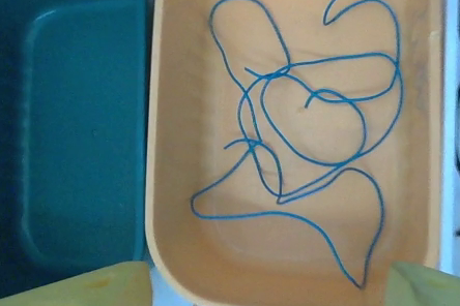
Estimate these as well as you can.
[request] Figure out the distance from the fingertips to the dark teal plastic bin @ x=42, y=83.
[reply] Straight-line range from the fingertips to the dark teal plastic bin @ x=42, y=83: 32.1 centimetres.
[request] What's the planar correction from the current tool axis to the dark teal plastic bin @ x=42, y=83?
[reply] Aligning the claw with the dark teal plastic bin @ x=42, y=83 in the gripper's own frame takes 19.0 centimetres to the left and 4.0 centimetres down.
